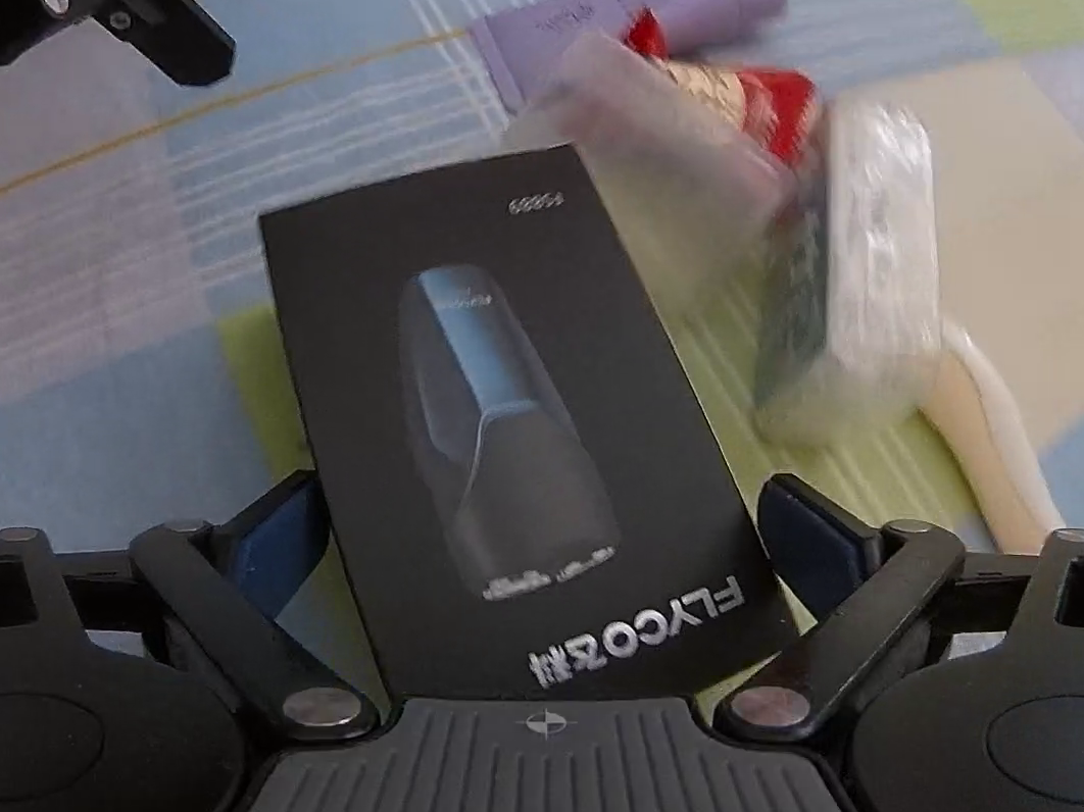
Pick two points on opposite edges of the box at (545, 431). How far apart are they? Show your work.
Actual size ≈ 7.5 cm
Edge pixels: (327, 503), (689, 384)
Apparent size = √((689 - 327)² + (503 - 384)²) = 381 px
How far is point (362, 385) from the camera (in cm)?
14.5
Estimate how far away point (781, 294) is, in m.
0.196
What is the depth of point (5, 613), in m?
0.067
